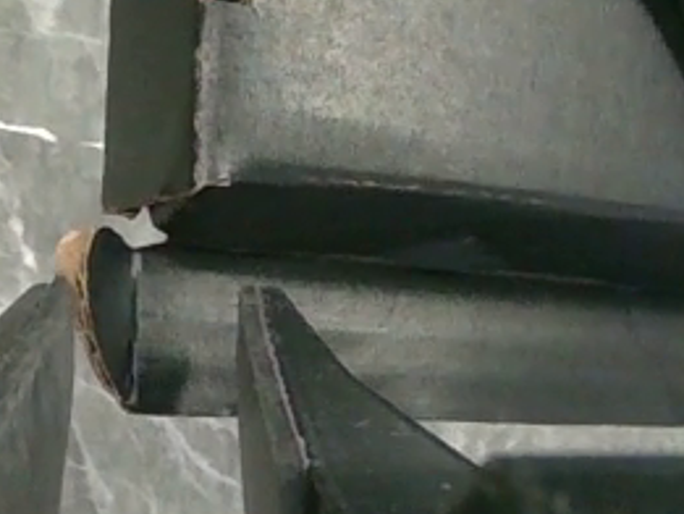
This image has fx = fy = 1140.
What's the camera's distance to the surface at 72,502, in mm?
376 mm.
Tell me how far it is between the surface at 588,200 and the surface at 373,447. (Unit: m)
0.091 m.
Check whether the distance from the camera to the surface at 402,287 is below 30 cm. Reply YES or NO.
YES.
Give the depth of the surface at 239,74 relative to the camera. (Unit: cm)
14.3 cm.
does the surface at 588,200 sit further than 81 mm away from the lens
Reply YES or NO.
YES.
